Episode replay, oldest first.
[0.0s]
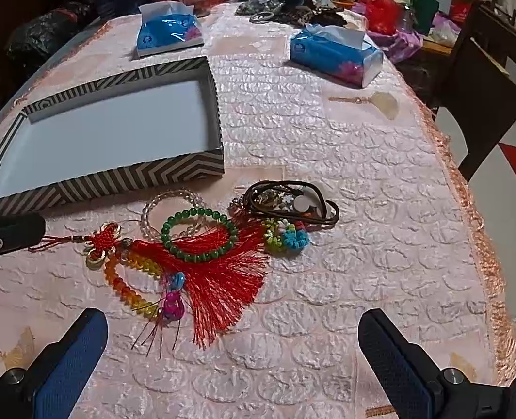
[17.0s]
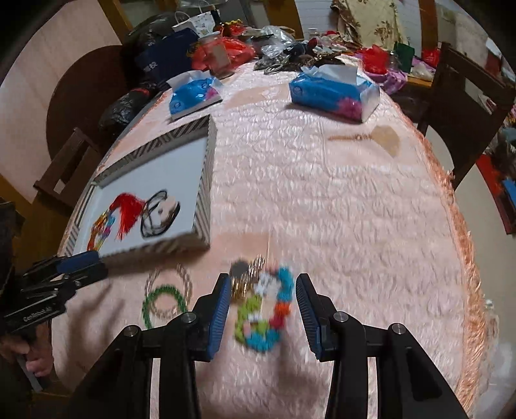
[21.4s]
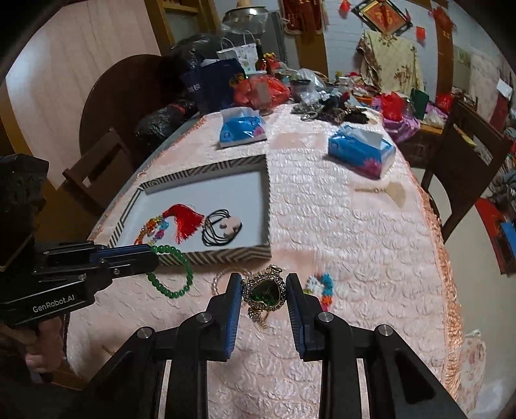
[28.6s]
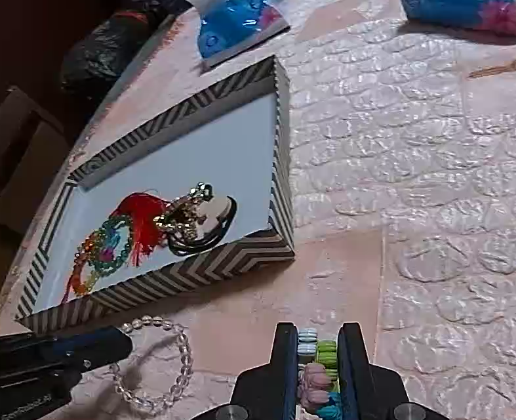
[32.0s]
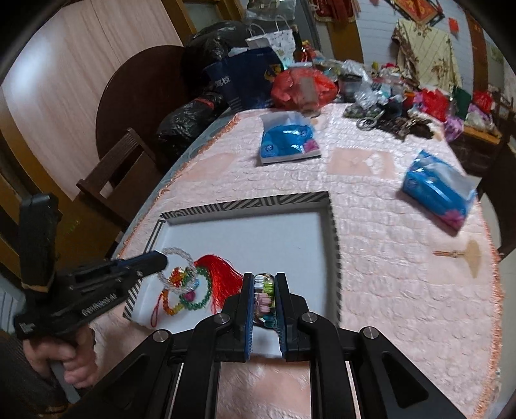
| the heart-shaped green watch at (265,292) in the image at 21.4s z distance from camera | 11.5 centimetres |
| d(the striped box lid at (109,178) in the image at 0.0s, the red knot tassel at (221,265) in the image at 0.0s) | 14.3 centimetres |
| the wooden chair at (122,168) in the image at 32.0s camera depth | 73.8 centimetres |
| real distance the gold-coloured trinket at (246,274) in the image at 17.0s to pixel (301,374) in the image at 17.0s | 10.2 centimetres |
